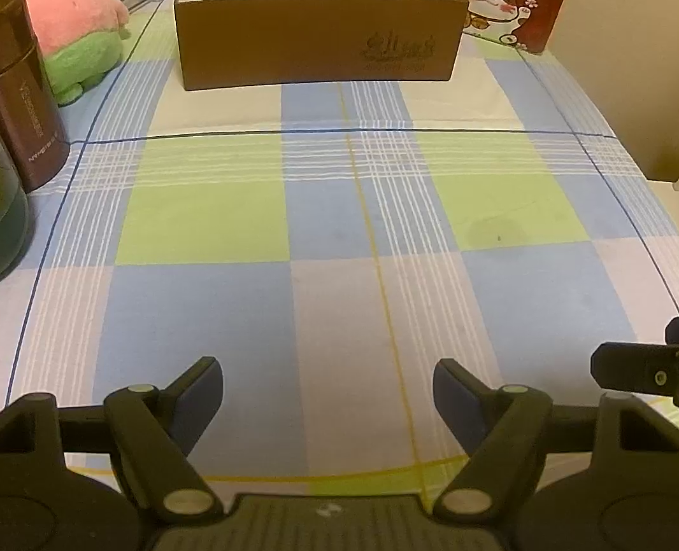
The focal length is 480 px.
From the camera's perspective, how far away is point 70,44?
43.2 centimetres

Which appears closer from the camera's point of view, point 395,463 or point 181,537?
point 181,537

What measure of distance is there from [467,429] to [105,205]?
40.5 cm

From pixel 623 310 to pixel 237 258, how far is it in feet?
1.16

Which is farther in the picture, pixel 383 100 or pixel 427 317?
pixel 383 100

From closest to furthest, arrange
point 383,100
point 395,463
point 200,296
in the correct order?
point 395,463 → point 200,296 → point 383,100

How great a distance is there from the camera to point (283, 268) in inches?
15.16

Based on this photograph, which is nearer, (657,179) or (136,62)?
(136,62)

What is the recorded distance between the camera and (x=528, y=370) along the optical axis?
0.34m

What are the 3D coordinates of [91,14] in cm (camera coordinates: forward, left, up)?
(43.8, 29.0, 30.2)

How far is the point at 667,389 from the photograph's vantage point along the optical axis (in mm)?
138

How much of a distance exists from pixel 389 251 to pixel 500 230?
0.380ft

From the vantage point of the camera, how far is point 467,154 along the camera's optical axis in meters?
0.50

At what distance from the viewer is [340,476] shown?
288 millimetres

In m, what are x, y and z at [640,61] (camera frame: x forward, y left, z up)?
(0.953, -0.784, 0.540)

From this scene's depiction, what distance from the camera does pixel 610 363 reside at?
16.6cm

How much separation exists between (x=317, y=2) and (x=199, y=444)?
0.45m

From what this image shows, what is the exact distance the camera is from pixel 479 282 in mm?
393

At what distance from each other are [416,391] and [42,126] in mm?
417

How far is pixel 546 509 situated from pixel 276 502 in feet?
0.13

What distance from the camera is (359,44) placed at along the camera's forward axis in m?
0.52

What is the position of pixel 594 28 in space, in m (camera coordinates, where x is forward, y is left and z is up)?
(0.882, -0.602, 0.566)

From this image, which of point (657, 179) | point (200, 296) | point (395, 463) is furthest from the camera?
point (657, 179)
